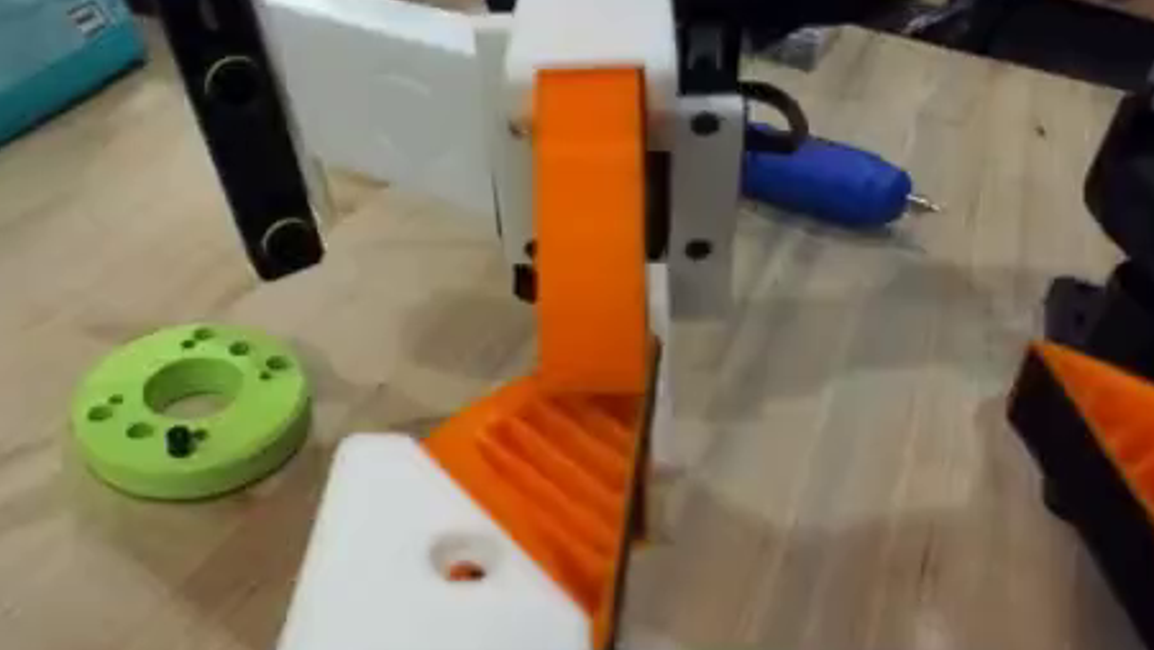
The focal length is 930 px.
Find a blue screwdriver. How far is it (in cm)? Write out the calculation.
Location: (835, 182)
Opposite edges: (830, 223), (853, 147)
Size in pixels = √((853 − 830)² + (223 − 147)²) = 79 px
True size ≈ 4.7 cm
Distance = focal length × true size ÷ size in pixels = 930 × 4.7 ÷ 79 = 55.3 cm
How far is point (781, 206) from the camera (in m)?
0.59
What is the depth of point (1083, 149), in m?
0.72
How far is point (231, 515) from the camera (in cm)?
35.2
